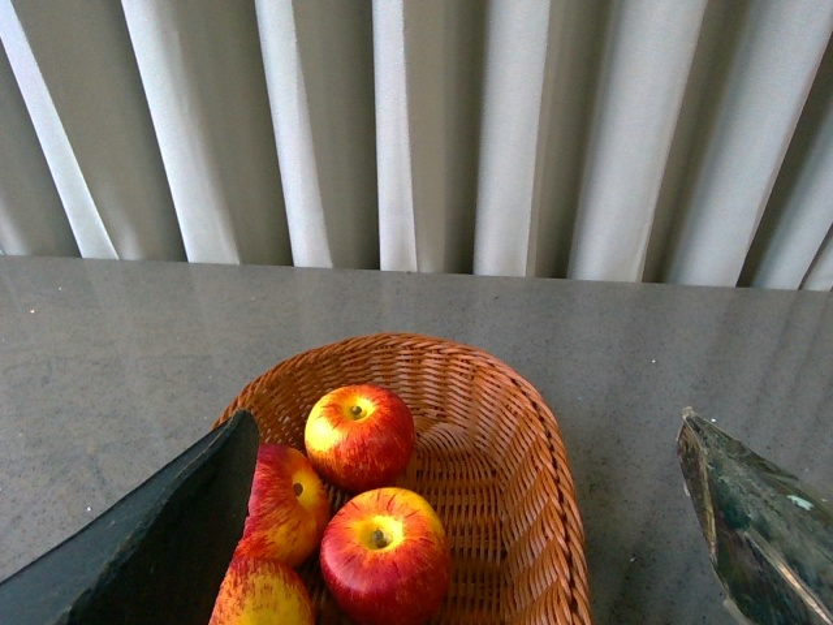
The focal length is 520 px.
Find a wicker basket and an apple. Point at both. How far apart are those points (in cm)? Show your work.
Wicker basket: pixel (490, 468), depth ~ 38.4 cm
Apple: pixel (385, 554), depth ~ 25.8 cm
Difference in the image plane ~ 7.0 cm
Depth difference = 38.4 - 25.8 = 12.6 cm
Total distance = sqrt(difference in the image plane**2 + depth difference**2) = sqrt(7.0**2 + 12.6**2) = 14.4 cm
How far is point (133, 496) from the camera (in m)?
0.073
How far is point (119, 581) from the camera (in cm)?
6.1
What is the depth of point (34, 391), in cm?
49.9
